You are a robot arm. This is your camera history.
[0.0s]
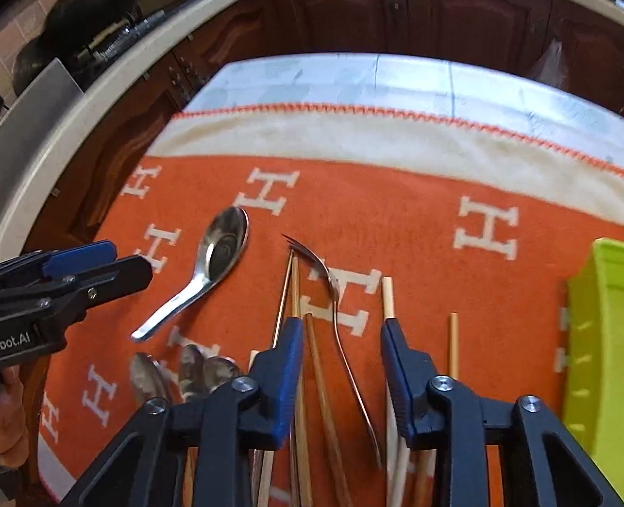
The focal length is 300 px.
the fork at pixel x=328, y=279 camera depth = 186 millimeters
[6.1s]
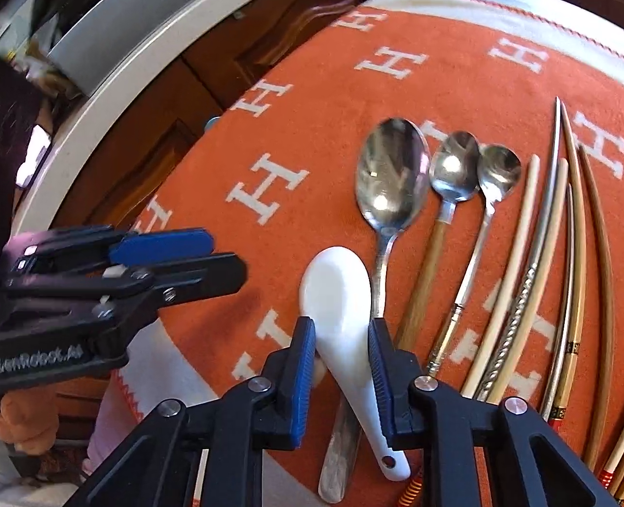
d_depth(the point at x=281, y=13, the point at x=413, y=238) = 174 millimeters
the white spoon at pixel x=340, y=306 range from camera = 126 millimeters
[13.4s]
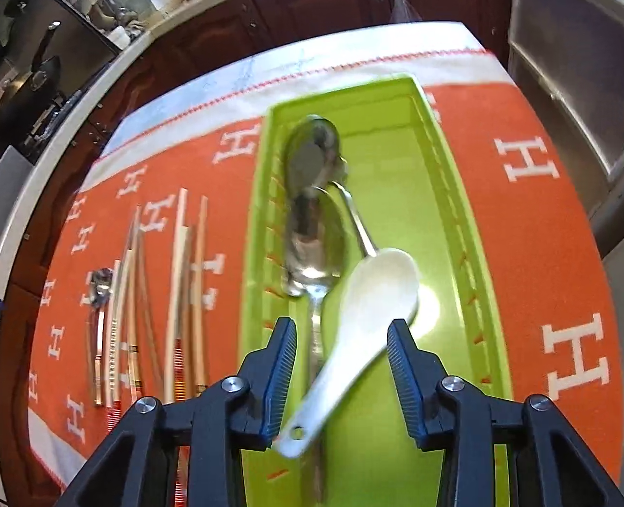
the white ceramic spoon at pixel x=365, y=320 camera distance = 150 millimeters
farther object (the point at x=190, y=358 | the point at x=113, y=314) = the point at x=113, y=314
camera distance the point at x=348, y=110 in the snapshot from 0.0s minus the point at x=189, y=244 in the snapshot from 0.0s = 40 millimeters
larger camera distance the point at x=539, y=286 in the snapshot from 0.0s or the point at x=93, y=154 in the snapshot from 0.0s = the point at x=93, y=154 in the snapshot from 0.0s
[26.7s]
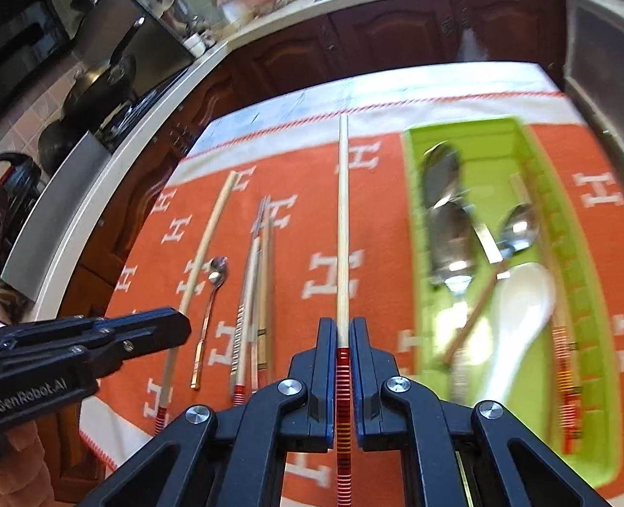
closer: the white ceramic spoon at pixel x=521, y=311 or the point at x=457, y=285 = the white ceramic spoon at pixel x=521, y=311
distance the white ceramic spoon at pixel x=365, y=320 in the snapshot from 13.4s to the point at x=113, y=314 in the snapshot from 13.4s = 232 millimeters
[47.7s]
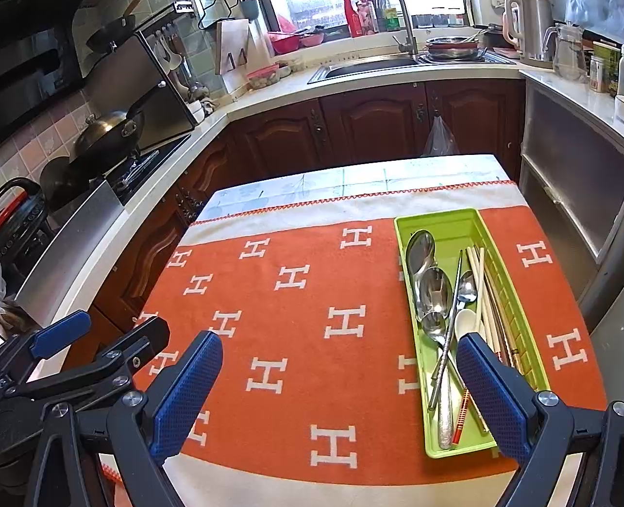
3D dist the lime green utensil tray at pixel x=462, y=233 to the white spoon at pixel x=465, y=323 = 151 millimeters
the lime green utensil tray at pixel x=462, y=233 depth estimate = 379 millimeters
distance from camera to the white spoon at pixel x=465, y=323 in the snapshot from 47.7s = 279 millimeters
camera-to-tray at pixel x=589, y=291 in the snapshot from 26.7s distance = 121 millimeters
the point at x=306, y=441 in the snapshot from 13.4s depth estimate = 119 millimeters
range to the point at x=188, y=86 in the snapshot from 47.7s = 1058 millimeters
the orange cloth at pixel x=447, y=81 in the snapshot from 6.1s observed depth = 187 millimeters
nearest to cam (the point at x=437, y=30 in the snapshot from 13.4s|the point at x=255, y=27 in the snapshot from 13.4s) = the point at x=437, y=30 in the snapshot from 13.4s
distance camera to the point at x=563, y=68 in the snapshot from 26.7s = 577 millimeters
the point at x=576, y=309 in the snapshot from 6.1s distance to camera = 104 millimeters
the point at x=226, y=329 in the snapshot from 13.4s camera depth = 191 millimeters
